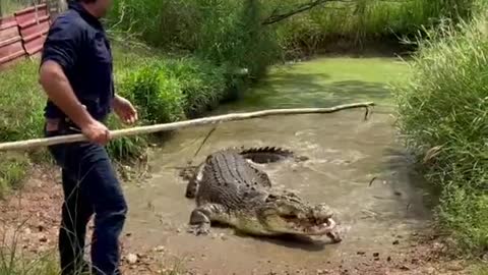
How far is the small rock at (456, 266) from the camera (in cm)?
522.7
